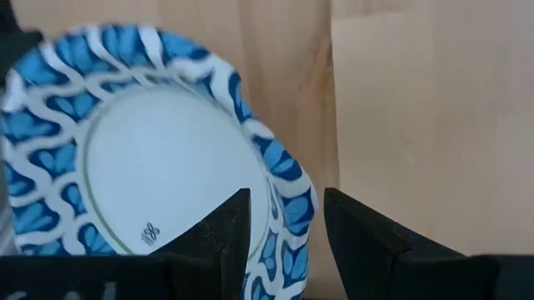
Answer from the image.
How far in the gripper's pointing direction does the round blue-and-white patterned plate at (150, 187) lie beyond the fingertips? Use cm. Return JSON. Answer: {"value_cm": 6.1}
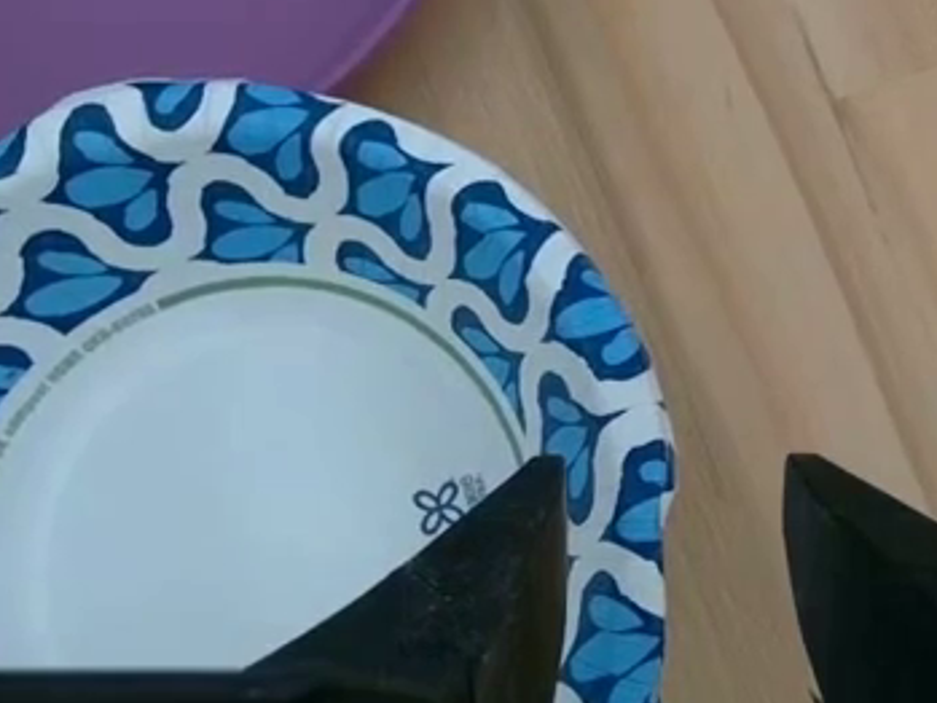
How far in the gripper's pointing direction does the blue-and-white plate at (210, 495) lie beyond the fingertips? Use cm. Return JSON. Answer: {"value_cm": 7.1}
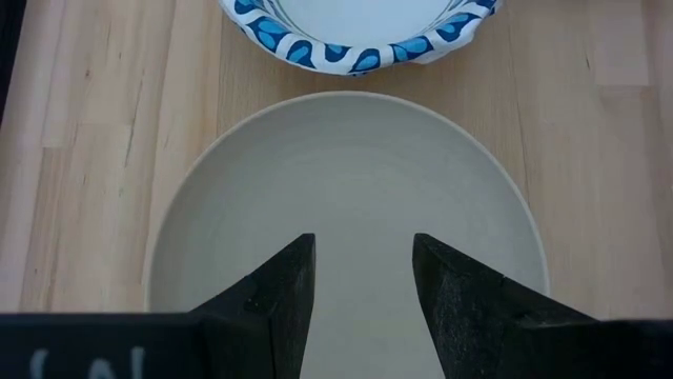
How far in the gripper's pointing direction does the beige plate at (347, 167) lie beyond the fingertips? Use cm. Return JSON. Answer: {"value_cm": 11.4}
